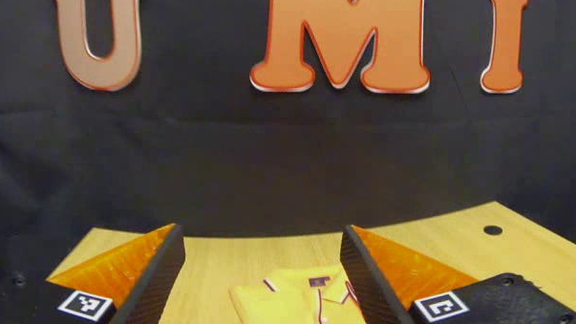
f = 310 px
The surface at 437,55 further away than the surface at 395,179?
No.
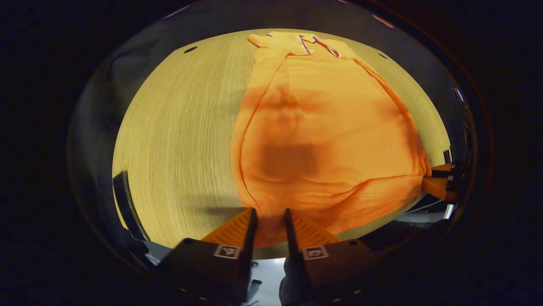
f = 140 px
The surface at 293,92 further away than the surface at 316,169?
Yes.
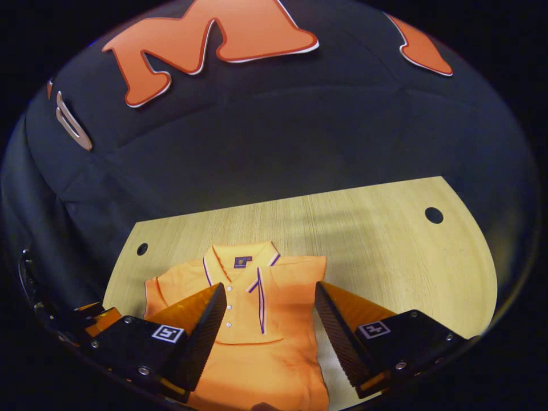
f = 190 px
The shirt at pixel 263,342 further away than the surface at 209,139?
No.
